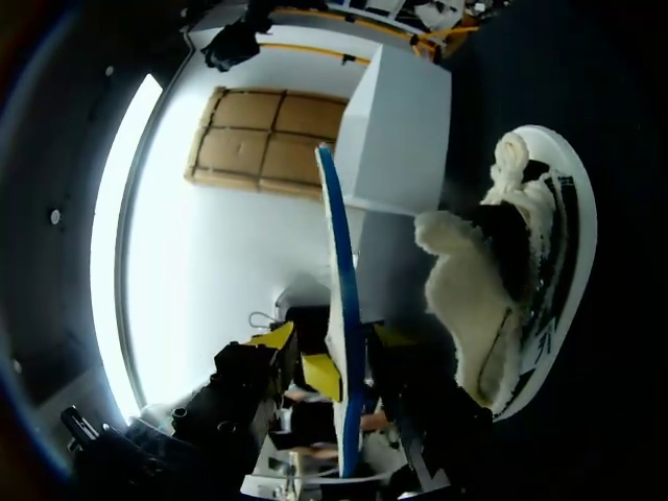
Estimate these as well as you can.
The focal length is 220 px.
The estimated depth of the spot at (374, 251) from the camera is 1.9 ft.
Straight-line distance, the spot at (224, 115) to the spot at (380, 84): 5.0 ft.
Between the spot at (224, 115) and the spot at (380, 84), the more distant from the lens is the spot at (224, 115).
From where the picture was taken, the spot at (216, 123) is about 4.2 ft away.
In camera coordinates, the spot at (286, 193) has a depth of 4.6 ft.
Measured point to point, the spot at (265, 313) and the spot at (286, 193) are 2.8 ft apart.
